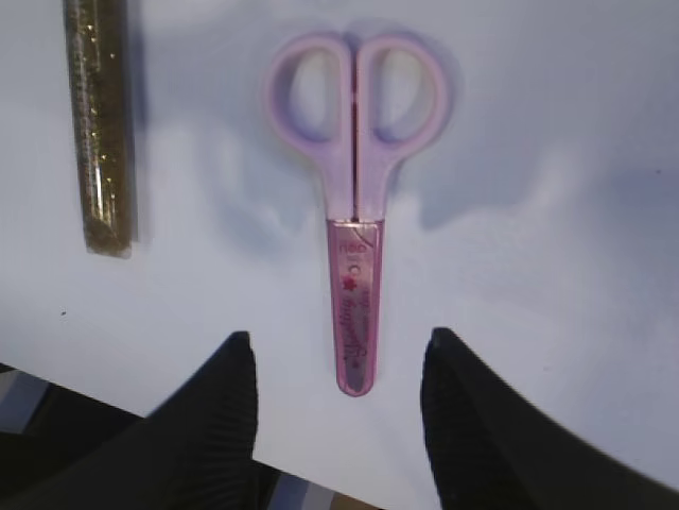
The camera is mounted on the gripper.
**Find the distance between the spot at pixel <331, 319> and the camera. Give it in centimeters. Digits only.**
18.4

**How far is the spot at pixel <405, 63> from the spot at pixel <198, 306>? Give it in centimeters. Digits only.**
10.9

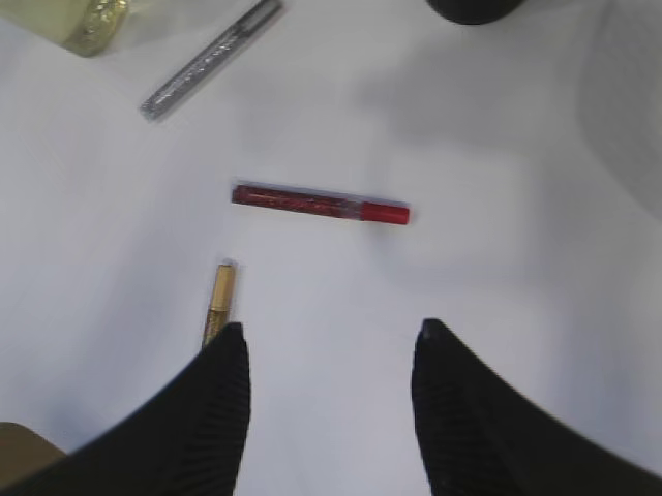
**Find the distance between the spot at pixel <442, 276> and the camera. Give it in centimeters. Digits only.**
34.5

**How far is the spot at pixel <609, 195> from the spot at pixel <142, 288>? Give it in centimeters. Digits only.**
33.6

